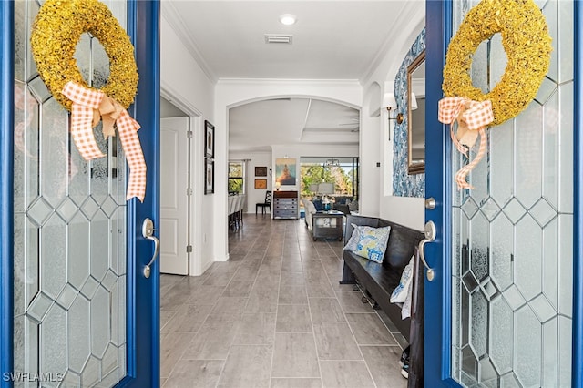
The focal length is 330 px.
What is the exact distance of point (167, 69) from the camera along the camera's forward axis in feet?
10.6

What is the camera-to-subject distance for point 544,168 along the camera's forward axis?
0.86 m

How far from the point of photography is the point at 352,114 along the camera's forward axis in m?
7.58

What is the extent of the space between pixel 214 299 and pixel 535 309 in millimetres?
3047

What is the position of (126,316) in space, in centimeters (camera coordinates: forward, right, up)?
(119, -60, -44)

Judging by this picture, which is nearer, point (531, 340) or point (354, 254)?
point (531, 340)

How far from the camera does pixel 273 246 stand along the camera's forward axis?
21.5 ft

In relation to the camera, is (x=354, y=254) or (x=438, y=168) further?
(x=354, y=254)

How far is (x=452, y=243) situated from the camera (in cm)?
116

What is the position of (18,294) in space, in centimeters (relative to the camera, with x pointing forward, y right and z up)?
(81, -67, -25)

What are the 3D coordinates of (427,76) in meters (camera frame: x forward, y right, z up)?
(1.34, 0.56, 0.48)

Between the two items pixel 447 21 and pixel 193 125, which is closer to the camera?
pixel 447 21

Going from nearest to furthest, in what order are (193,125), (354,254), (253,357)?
(253,357), (354,254), (193,125)

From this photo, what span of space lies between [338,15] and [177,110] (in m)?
2.64

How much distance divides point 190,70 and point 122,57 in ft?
10.3

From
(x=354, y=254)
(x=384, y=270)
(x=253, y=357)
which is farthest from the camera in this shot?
(x=354, y=254)

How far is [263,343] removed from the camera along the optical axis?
244 cm

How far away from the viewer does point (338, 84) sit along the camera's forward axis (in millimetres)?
5012

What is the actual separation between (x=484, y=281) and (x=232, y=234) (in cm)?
735

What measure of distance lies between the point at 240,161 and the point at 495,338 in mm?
13556

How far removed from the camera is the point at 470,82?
41.0 inches

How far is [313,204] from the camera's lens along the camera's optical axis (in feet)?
30.4

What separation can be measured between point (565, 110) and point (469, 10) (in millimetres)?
522
